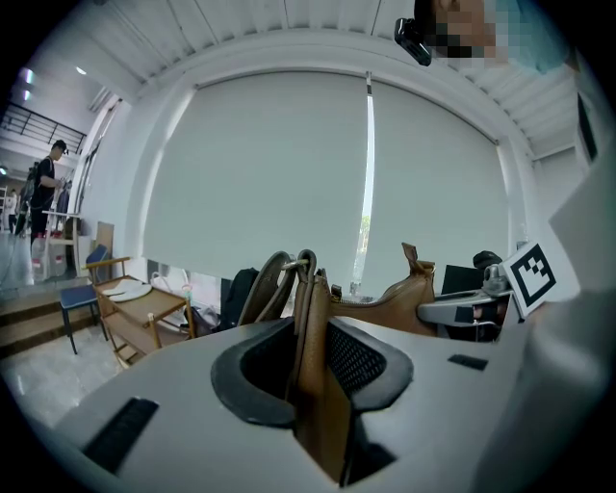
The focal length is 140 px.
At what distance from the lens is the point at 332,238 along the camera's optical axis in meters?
0.84

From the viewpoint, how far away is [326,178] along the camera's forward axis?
833mm

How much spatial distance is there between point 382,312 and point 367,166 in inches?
36.50

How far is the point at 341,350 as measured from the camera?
8.1 centimetres

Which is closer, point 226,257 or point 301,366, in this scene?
point 301,366

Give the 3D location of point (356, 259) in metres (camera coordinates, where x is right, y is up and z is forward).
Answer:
(0.280, -0.087, 0.837)

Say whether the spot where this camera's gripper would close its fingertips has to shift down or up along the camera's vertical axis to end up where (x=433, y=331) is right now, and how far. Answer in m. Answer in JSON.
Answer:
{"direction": "down", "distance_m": 0.071}

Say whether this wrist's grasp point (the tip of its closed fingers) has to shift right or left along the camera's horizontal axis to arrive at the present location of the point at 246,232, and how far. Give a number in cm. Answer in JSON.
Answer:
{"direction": "left", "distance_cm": 38.7}

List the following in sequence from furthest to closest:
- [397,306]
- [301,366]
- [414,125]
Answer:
[414,125]
[397,306]
[301,366]

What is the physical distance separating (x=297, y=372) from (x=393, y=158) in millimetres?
1125

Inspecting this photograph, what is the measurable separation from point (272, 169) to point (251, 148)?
234 mm

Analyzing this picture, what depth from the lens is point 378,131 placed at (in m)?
0.80

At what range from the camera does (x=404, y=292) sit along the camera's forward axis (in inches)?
6.22

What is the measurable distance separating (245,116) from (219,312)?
4.718 ft

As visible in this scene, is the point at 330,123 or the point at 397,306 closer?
the point at 397,306

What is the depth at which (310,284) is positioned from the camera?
103 mm

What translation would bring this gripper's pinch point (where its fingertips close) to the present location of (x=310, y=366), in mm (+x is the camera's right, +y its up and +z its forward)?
(-7, -31, -27)

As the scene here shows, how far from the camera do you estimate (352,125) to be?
81.9 cm

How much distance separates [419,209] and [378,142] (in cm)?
52.2

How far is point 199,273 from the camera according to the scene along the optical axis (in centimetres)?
84.0

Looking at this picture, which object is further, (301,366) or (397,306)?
(397,306)

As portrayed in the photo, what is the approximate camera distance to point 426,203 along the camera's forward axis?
0.80 metres

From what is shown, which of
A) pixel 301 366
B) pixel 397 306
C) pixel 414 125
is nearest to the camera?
pixel 301 366

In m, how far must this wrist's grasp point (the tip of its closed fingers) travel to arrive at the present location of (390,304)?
0.10

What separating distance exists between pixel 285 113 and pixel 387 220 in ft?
3.35

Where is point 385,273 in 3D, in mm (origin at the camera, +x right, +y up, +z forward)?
(457, -175, 807)

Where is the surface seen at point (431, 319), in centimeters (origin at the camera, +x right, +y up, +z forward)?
(16.0, -9.8, 14.5)
